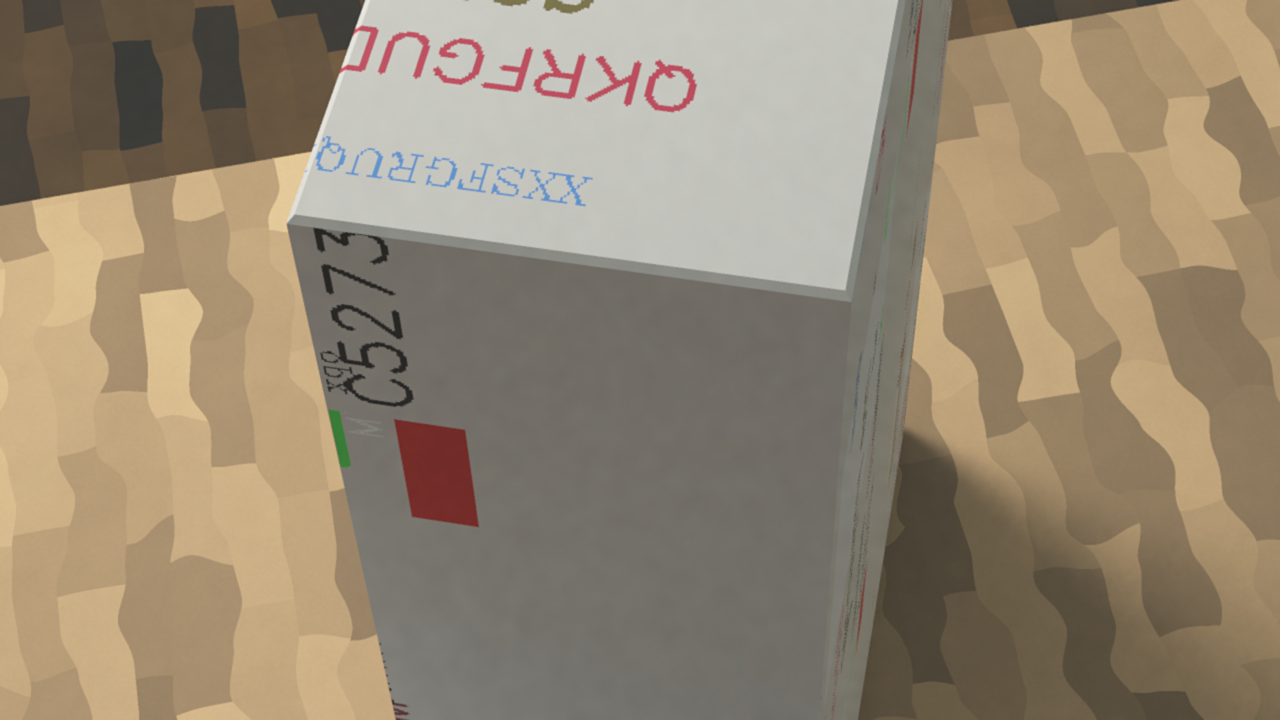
So how far away from us is the surface at (1203, 19) in this picture? Use a full sentence.

Looking through the camera, the surface at (1203, 19) is about 68.1 cm away.

So how far away from us is the surface at (1208, 643) in this picture? Use a full sentence.

Looking through the camera, the surface at (1208, 643) is about 56.7 cm away.

So how far away from us is the surface at (943, 62) in this picture? Use a full sentence.

Looking through the camera, the surface at (943, 62) is about 48.3 cm away.

So how far away from us is the surface at (876, 599) in this picture? Use a full sentence.

Looking through the camera, the surface at (876, 599) is about 57.1 cm away.

